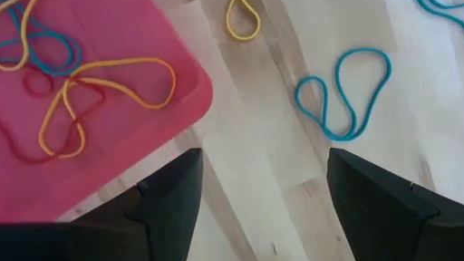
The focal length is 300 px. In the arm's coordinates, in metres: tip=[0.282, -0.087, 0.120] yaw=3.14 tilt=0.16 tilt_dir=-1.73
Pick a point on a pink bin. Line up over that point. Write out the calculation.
Pink bin: at (96, 6)
Spot straight below the gripper: (252, 103)
Offset right in the image ≈ -0.115 m
Offset up in the image ≈ 0.073 m
Image right, in the arm's axes = (cos(yaw), sin(yaw)) = (cos(3.14), sin(3.14)) = (-1.000, 0.002)
Image up, in the arm's axes = (-sin(yaw), cos(yaw)) = (-0.002, -1.000)
Move = offset right * image right + offset up * image up = -0.115 * (-1.000, 0.002) + 0.073 * (-0.002, -1.000) = (0.115, -0.073) m
Goal = tip + move = (0.282, -0.087) + (0.115, -0.073) = (0.397, -0.160) m
Length of the move = sqrt(0.115^2 + (-0.073)^2) = 0.136 m
Lined up already (within 0.02 m)? 0.136 >= 0.02, so no
